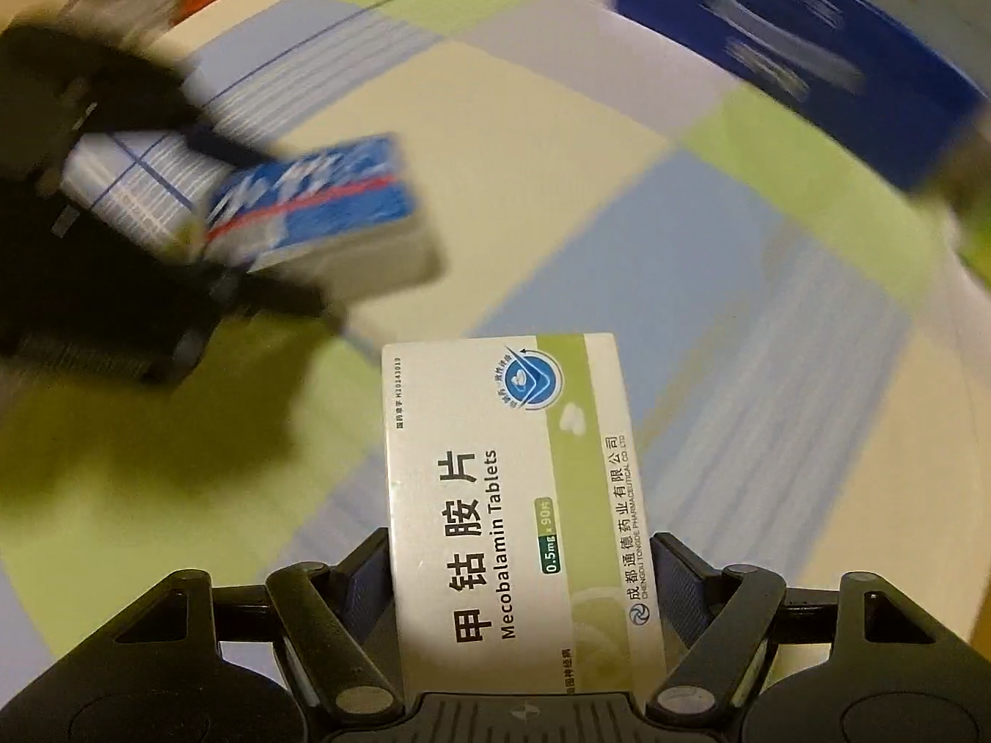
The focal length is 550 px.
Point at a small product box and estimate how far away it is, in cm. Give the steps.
Pixel: (524, 580)
Edge pixels: (390, 530), (644, 514)
Span in pixels = sqrt((644 - 390)^2 + (530 - 514)^2) = 255 px
Real span: about 5.9 cm
Distance from the camera = focal length * real span / span in pixels = 550 * 5.9 / 255 = 12.7 cm
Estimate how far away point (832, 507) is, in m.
0.18
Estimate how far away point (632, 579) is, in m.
0.12
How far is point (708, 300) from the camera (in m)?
0.21
